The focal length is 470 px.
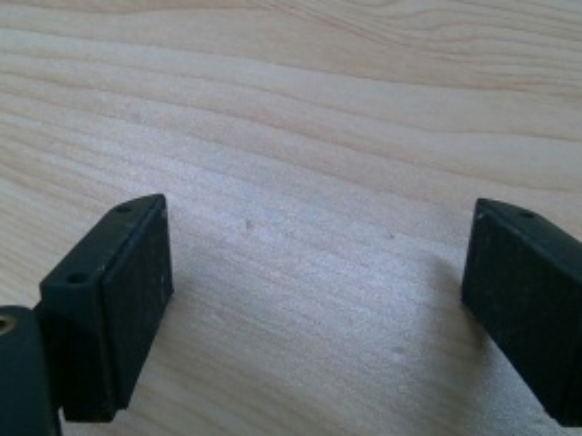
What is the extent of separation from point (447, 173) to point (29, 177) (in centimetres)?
10.5

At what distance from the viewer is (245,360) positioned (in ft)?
0.321

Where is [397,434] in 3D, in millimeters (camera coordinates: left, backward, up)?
(-21, -92, -42)

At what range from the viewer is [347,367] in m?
0.098

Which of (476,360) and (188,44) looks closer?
(476,360)

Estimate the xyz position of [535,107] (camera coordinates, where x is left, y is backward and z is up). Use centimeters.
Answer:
(-6.7, -13.1, 3.0)

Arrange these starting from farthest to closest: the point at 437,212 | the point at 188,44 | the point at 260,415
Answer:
the point at 188,44
the point at 437,212
the point at 260,415

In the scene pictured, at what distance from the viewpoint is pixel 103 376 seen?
6.5cm

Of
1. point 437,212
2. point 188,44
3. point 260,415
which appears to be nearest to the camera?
point 260,415

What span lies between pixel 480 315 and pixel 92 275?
0.249ft

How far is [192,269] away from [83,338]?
0.044 meters

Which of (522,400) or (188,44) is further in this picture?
(188,44)

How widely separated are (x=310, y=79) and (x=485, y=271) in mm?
73

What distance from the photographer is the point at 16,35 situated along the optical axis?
0.456 ft

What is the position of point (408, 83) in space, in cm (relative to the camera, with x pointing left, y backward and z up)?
(-3.3, -13.4, 3.8)

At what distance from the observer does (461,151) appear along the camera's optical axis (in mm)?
123

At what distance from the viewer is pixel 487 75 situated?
5.35 inches

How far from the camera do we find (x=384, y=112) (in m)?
0.129

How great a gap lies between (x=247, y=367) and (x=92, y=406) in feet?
0.119

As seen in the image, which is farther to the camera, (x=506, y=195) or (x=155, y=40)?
(x=155, y=40)

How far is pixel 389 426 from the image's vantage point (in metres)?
0.093

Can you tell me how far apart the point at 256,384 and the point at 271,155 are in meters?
0.056

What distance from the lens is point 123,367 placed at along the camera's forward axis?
0.069 metres
